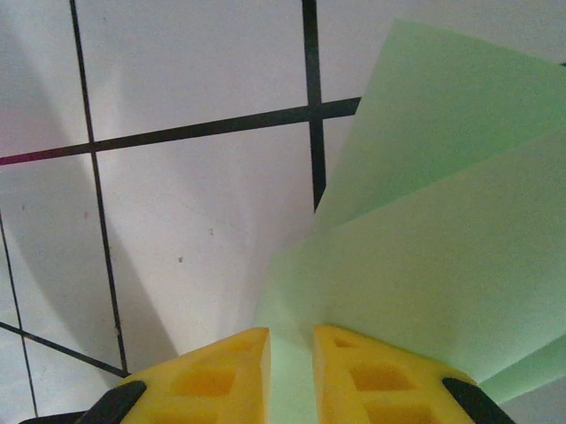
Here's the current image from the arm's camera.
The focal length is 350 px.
quick q: the spot at (155, 292) under 30 cm from the cam? Reply YES or NO. Answer: YES
quick q: the spot at (220, 132) under 5.8 cm from the cam? Reply YES or NO. Answer: NO
quick q: the spot at (344, 295) under 5 cm from the cam? Reply YES or NO. Answer: NO
quick q: the spot at (467, 20) under 5 cm from the cam? Reply YES or NO. Answer: NO
quick q: the spot at (283, 366) under 4.3 cm from the cam? Reply YES or NO. Answer: NO
quick q: the spot at (199, 135) under 5 cm from the cam? Reply YES or NO. Answer: NO
Between the spot at (344, 295) and the spot at (467, 20), what's the distance? Answer: Roughly 6.7 cm
